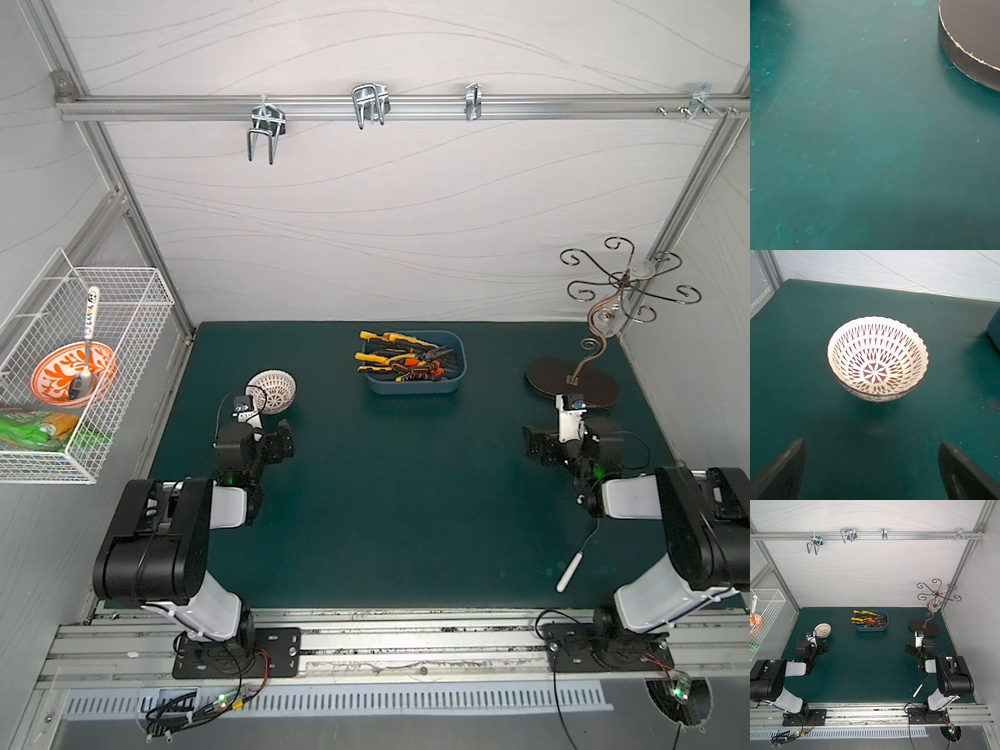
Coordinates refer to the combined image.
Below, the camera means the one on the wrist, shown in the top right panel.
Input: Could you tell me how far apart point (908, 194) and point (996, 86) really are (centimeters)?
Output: ~8.6 centimeters
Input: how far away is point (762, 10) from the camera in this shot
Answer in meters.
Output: ~0.271 meters
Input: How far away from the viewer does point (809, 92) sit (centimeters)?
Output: ~21.4 centimeters
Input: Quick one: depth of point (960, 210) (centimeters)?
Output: ~15.9 centimeters
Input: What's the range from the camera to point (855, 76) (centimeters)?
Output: ~21.8 centimeters
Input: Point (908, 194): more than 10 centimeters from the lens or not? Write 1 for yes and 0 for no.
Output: 1
